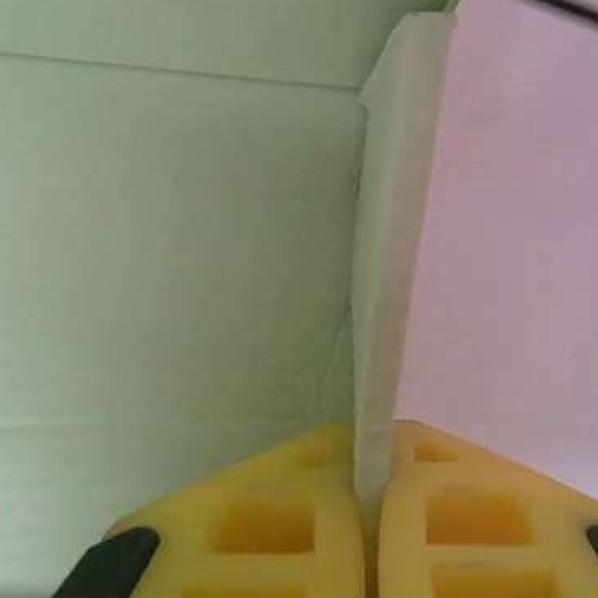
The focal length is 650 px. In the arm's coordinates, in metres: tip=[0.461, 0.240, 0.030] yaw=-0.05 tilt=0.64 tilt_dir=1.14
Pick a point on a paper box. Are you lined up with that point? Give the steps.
Paper box: pixel (125, 197)
Spot straight below the gripper: (338, 435)
Gap right in the picture ≈ -0.036 m
Gap up in the picture ≈ 0.040 m
Picture right, in the arm's axes = (cos(yaw), sin(yaw)) = (cos(-0.05), sin(-0.05)) = (0.999, -0.050)
Picture up, in the arm's axes = (-sin(yaw), cos(yaw)) = (0.050, 0.999)
Move = gap right × picture right + gap up × picture up = -0.036 × (0.999, -0.050) + 0.040 × (0.050, 0.999) = (-0.034, 0.042) m
Target = tip + move = (0.461, 0.240) + (-0.034, 0.042) = (0.427, 0.282) m
Length of the move = √((-0.034)² + 0.042²) = 0.054 m
Lined up (within 0.02 m)? 0.054 ≥ 0.02, so no
